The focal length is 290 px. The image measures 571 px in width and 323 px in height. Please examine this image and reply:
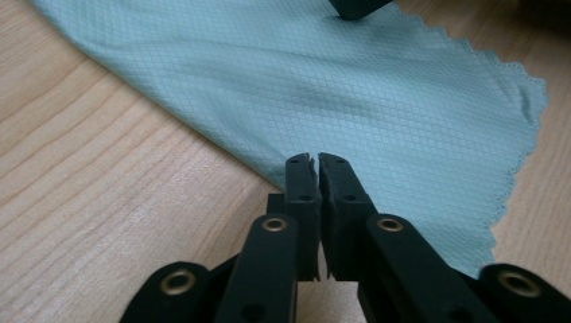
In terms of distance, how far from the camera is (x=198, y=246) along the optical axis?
10.3cm

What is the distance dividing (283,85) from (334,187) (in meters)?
0.048

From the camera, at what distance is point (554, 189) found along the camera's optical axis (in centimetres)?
12.7

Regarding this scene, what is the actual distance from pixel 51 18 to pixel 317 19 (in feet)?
0.394

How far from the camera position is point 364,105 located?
11.1cm

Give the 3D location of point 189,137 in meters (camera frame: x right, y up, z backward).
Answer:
(-0.038, 0.009, -0.115)

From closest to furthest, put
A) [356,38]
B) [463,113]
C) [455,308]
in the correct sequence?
[455,308] → [463,113] → [356,38]

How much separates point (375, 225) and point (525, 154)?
3.93 inches

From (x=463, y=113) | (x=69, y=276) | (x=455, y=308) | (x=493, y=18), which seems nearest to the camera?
(x=455, y=308)

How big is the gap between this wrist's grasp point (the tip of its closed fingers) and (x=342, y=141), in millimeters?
20

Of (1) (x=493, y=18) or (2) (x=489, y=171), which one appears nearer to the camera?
(2) (x=489, y=171)

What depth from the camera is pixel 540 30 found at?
0.164 m

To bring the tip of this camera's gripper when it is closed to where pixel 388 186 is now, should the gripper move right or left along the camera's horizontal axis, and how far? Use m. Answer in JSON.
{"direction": "right", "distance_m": 0.026}

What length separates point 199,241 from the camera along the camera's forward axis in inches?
4.07

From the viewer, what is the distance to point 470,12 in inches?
6.47

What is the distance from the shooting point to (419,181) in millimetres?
104

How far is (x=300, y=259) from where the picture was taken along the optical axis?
0.073 metres

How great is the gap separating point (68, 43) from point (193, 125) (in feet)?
0.260

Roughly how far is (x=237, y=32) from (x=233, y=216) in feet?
0.262

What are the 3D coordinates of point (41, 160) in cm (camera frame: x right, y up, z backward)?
(-9.2, 0.0, -10.9)

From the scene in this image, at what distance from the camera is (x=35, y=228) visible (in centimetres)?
10.0

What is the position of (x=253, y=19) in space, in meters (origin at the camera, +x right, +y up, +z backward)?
(-0.015, 0.067, -0.137)

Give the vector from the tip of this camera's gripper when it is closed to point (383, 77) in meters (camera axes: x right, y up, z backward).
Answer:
(0.030, 0.042, -0.006)

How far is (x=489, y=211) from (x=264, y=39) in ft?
0.366

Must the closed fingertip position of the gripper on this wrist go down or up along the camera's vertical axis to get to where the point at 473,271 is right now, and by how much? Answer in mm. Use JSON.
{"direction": "down", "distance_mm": 28}

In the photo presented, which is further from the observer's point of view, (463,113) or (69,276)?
(463,113)
